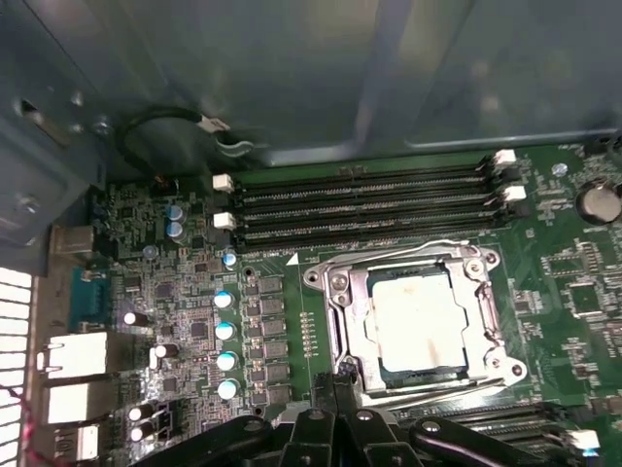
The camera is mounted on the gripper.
Looking at this photo, is pixel (111,257) farther from the camera than pixel (98,159)? Yes or no? Yes
How far from the camera would you say the cpu @ (418,326) is? Tell me briefly. It's roughly 18.5 centimeters from the lens.
What's the range from the camera to pixel (127,277)? Tell me briefly. Looks like 19.6 centimeters.
How far away does pixel (428,316) sit from the point where this was shot? Tell me briefly. Roughly 18.7 centimeters from the viewpoint.
Pixel (217,161) vs pixel (37,429), which is nearer the lens? Tell me briefly. Pretty sure it's pixel (37,429).
Distance from pixel (111,257) to the cpu @ (418,326)? Tell me briefly. Estimated: 15.7 centimeters.
Compute the depth of pixel (113,299) in camera coordinates. Tell me briefly. 19.3 centimeters from the camera.
